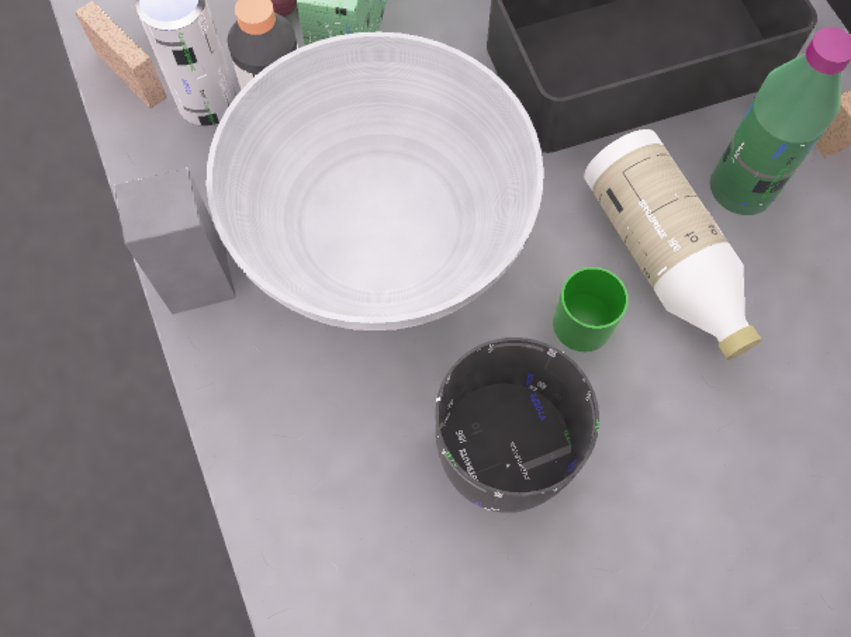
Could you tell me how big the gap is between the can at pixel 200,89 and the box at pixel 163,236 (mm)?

122

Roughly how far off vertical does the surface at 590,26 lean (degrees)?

90

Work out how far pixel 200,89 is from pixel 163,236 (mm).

188

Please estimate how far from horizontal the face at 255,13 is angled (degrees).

0

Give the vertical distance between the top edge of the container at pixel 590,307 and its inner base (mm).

47

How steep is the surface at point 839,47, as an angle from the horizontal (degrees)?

0

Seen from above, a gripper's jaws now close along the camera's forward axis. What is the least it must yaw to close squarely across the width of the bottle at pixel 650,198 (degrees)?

64

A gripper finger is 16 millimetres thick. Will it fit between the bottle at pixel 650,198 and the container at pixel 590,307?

yes

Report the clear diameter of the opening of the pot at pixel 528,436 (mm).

109

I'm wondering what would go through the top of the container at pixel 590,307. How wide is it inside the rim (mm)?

48

